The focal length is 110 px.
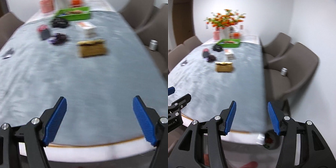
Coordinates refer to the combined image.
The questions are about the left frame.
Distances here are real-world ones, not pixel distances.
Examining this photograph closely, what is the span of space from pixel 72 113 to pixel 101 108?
7.3 centimetres

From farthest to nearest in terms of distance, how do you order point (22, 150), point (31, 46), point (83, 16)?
point (83, 16) → point (31, 46) → point (22, 150)

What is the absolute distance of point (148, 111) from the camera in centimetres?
8.3

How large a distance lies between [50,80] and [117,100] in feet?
0.692

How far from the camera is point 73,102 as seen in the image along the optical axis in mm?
298

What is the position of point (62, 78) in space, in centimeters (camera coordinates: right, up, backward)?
(-6.8, 1.7, -35.3)

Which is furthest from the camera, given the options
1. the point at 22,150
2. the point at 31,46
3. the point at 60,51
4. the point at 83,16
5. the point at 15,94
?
the point at 83,16

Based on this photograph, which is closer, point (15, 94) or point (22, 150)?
point (22, 150)

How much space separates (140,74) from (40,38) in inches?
18.94

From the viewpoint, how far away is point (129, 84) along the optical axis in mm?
307

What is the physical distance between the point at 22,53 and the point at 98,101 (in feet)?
1.405

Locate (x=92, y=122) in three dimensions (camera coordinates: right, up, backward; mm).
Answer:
(17, -92, -258)

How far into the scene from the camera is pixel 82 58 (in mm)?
399

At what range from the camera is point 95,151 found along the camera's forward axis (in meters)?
0.219

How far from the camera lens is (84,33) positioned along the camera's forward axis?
483 mm

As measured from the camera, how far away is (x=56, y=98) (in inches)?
12.17

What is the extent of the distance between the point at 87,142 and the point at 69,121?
6.8 cm

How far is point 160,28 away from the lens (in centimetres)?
66.7

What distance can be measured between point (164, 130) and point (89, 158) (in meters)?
0.207

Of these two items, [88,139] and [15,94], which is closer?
[88,139]

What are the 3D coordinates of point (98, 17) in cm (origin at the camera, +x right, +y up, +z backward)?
(7.9, 41.0, -61.9)

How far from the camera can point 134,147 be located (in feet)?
0.685
